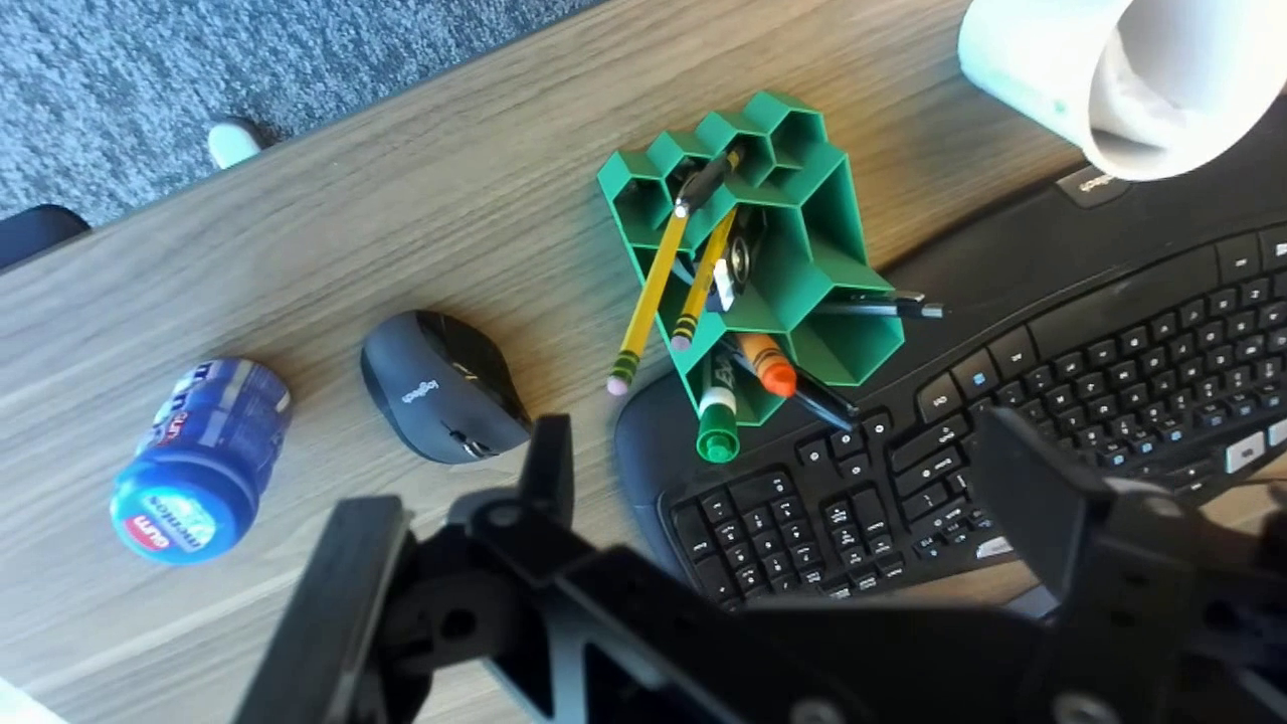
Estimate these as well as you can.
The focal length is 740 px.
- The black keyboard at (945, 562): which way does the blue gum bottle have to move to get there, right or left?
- right
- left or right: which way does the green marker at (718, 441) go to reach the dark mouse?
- left
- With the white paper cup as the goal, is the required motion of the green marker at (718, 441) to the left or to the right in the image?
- right
